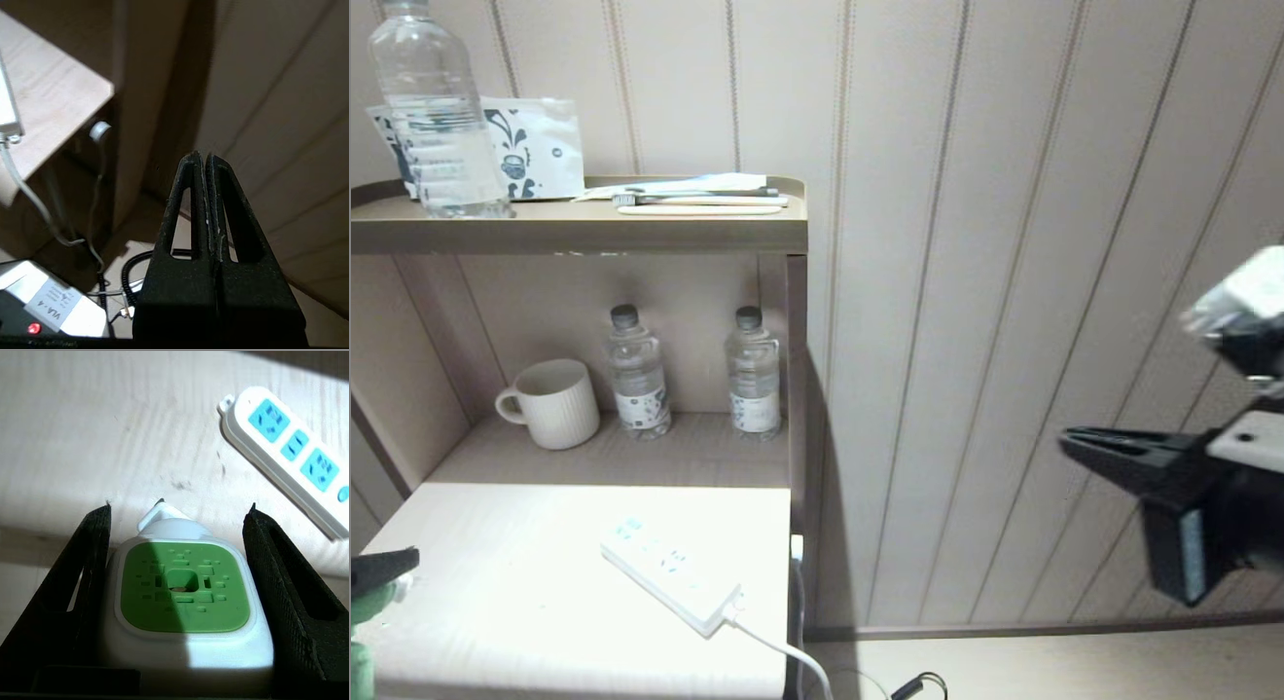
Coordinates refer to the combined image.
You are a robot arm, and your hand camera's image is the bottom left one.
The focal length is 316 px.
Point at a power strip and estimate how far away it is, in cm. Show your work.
Pixel: (300, 459)
Opposite edges: (291, 500), (336, 454)
Apparent size = sqrt((336 - 291)^2 + (500 - 454)^2) = 64 px
Actual size: about 5.7 cm
Distance = focal length * actual size / apparent size = 316 * 5.7 / 64 = 28.1 cm
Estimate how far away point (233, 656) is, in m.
0.067
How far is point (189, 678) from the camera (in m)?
0.065
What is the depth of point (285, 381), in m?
0.325
